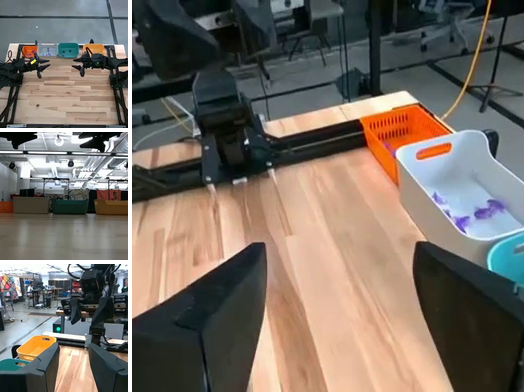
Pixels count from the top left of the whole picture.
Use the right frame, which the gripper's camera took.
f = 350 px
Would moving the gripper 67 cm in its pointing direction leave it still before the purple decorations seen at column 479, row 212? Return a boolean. False
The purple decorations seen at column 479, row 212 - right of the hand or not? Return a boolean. True
